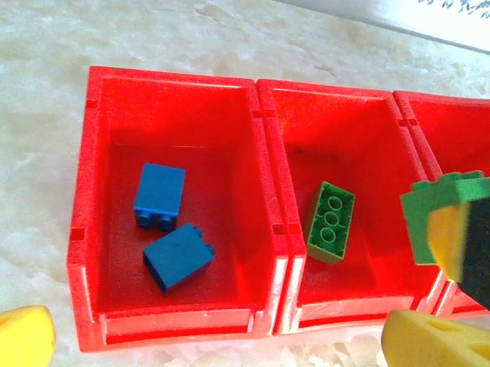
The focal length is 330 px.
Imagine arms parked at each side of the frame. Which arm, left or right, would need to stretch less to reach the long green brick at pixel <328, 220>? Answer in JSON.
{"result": "right"}
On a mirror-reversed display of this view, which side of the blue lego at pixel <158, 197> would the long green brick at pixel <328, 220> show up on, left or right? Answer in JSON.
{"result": "left"}
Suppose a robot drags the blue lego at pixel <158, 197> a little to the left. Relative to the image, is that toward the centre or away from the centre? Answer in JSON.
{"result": "away from the centre"}
